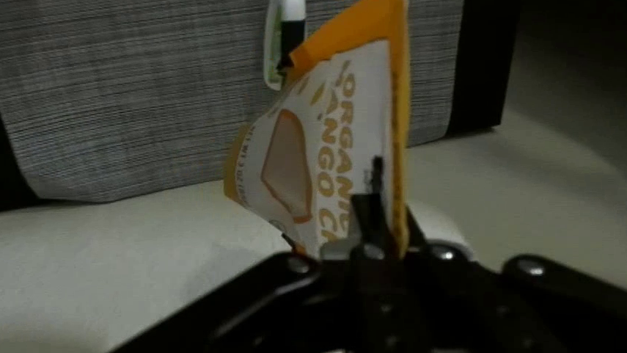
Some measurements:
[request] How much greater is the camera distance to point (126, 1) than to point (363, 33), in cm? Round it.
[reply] 28cm
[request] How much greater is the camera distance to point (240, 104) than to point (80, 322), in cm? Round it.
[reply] 9cm
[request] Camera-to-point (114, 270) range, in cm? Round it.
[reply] 49cm
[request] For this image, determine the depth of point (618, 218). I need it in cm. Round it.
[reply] 51cm
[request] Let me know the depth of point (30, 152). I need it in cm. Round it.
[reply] 51cm
